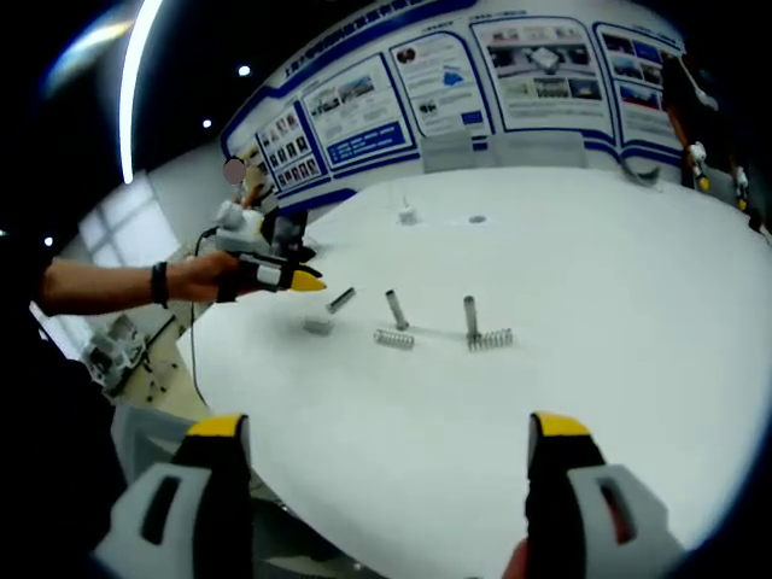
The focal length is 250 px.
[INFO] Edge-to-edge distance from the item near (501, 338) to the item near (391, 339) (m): 0.067
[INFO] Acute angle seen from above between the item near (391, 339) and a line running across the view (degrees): 30
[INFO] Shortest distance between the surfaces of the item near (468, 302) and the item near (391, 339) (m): 0.065
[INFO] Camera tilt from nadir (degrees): 58
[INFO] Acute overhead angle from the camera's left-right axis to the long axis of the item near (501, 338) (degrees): 8
